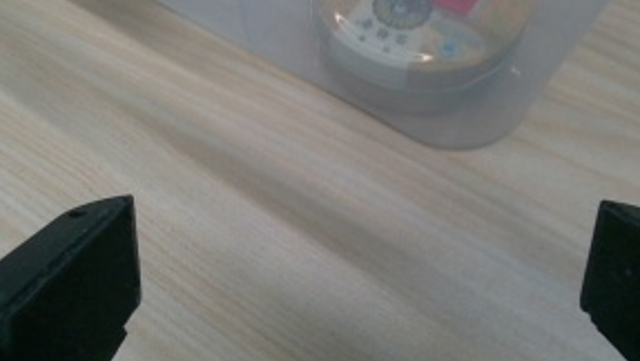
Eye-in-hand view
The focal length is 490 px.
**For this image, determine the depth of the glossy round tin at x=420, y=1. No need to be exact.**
Approximately 17 centimetres.

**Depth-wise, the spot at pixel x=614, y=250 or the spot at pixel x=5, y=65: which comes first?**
The spot at pixel x=614, y=250.

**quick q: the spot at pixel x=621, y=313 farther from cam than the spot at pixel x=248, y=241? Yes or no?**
No.

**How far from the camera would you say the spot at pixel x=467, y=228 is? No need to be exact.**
Approximately 15 centimetres.

